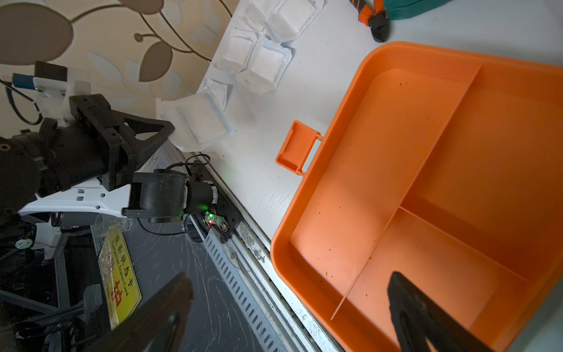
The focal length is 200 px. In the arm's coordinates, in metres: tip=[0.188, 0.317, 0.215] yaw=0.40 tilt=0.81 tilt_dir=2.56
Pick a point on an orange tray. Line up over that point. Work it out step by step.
Orange tray: at (429, 194)
Where the gripper would land: (339, 253)
Gap right in the picture ≈ 0.067 m
Gap up in the picture ≈ 0.043 m
Picture right, in the arm's axes = (cos(yaw), sin(yaw)) = (cos(0.40), sin(0.40)) = (0.921, 0.389)
Picture up, in the arm's axes = (-sin(yaw), cos(yaw)) = (-0.389, 0.921)
Move = gap right × picture right + gap up × picture up = 0.067 × (0.921, 0.389) + 0.043 × (-0.389, 0.921) = (0.045, 0.066) m
Target = tip + move = (0.188, 0.317) + (0.045, 0.066) = (0.233, 0.383) m
Distance to move = √(0.045² + 0.066²) = 0.080 m
Already lined up (within 0.02 m)? 0.080 ≥ 0.02, so no
